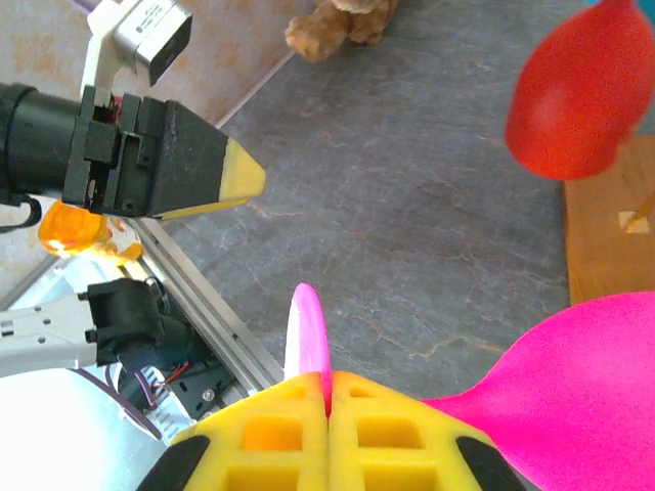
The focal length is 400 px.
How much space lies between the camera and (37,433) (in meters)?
0.547

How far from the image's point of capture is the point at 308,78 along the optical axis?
2.146 feet

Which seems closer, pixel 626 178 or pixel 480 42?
pixel 626 178

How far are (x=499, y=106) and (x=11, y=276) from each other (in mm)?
796

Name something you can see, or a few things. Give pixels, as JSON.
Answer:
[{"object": "pink wine glass", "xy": [573, 378]}]

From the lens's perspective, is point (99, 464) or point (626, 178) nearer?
point (626, 178)

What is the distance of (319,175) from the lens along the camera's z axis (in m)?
0.571

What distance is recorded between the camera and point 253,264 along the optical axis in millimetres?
547

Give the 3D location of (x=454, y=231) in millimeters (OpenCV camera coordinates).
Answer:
(148, -13, 481)

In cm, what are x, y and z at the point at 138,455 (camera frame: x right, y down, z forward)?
(-24.0, 26.5, 49.2)

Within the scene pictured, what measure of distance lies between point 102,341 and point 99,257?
0.223 m

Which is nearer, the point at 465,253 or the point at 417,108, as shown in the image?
the point at 465,253

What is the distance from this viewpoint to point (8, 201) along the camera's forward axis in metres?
0.212

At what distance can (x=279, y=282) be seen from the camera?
1.720 feet

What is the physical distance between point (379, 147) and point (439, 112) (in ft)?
0.317

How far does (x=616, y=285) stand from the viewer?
1.276 feet

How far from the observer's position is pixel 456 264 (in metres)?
0.465

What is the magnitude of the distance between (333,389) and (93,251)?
1.849ft
